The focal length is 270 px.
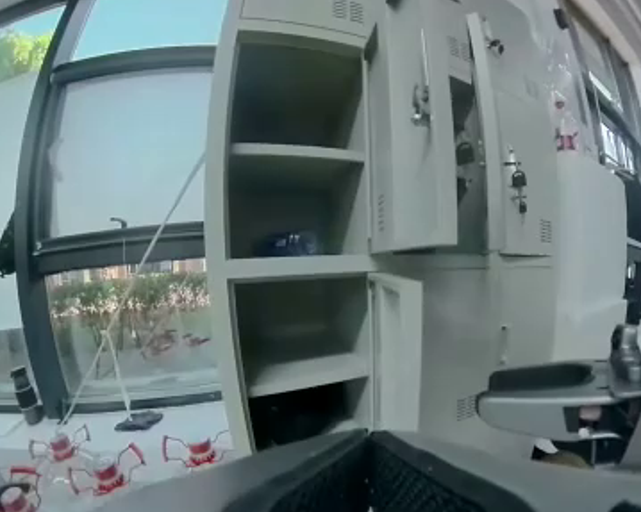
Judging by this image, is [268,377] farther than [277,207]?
No

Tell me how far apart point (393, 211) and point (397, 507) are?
1.063 feet

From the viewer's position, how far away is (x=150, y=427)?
2.770 ft

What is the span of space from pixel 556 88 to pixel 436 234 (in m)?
1.036

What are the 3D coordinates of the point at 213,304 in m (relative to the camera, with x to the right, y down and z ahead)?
(-0.169, 0.071, 0.413)

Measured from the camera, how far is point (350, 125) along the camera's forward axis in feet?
2.014

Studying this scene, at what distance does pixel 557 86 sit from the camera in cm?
69.2

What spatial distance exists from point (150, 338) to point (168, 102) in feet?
3.335

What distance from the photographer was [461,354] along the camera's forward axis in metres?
0.520

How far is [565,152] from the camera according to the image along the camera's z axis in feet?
2.081

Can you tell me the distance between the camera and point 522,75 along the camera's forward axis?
0.607m

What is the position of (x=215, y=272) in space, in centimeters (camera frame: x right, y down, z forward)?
(-16.4, 2.2, 41.7)

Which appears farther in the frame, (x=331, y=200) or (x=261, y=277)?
(x=331, y=200)

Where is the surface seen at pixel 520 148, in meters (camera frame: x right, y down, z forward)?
(0.510, -0.307, 0.583)

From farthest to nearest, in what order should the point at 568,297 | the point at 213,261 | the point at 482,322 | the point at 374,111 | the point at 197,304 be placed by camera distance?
the point at 197,304
the point at 568,297
the point at 482,322
the point at 374,111
the point at 213,261

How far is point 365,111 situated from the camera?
48.7 centimetres

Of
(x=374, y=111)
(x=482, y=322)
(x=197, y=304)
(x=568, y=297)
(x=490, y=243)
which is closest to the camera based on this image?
(x=490, y=243)

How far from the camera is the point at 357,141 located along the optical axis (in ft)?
1.878

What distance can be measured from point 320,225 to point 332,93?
1.240ft

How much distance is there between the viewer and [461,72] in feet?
1.786

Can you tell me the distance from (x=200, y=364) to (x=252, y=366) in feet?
2.298

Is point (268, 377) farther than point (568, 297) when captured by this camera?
No

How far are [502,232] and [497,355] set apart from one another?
398 mm
